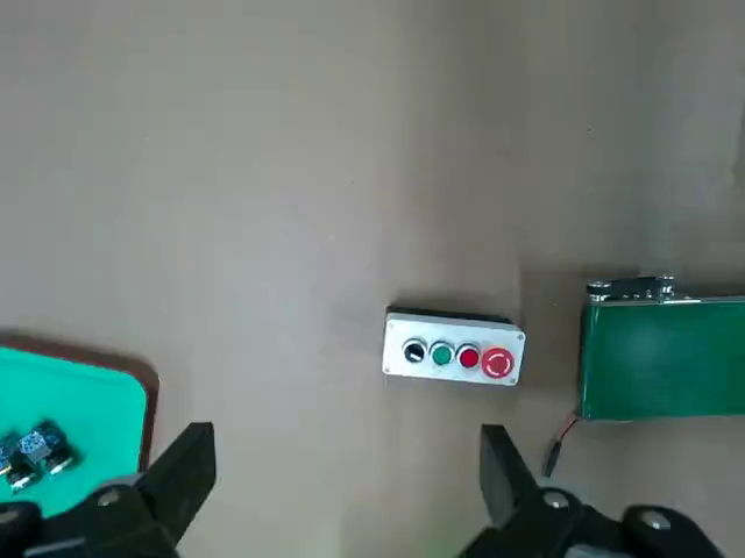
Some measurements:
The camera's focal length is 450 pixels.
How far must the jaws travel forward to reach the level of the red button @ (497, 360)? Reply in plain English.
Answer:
Along the gripper's pointing direction, the red button @ (497, 360) lies ahead of the fingertips by 37.5 centimeters.
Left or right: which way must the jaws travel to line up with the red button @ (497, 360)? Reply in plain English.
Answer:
To bring the tool in line with the red button @ (497, 360), nudge it right.
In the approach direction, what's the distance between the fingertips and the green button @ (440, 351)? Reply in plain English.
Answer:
In the gripper's forward direction, the gap from the tips to the green button @ (440, 351) measures 38.2 centimeters.
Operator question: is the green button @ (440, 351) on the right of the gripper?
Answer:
Yes.
